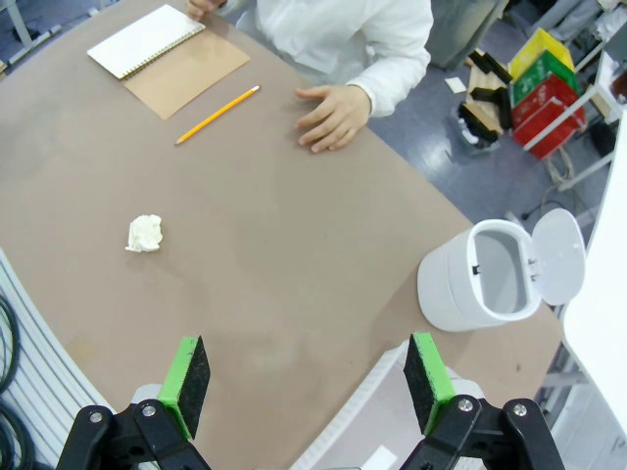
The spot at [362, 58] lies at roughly 67.4 centimeters from the camera.
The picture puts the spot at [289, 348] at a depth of 46.2 centimeters.
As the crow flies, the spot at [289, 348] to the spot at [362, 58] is 58.6 centimeters.
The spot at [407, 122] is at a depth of 175.9 centimeters.
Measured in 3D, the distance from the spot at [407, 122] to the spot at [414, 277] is 145.2 centimeters.
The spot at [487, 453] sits 8.3 centimeters from the camera.
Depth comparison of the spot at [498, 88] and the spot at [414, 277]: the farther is the spot at [498, 88].
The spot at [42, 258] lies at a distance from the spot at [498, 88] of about 241.6 centimeters.
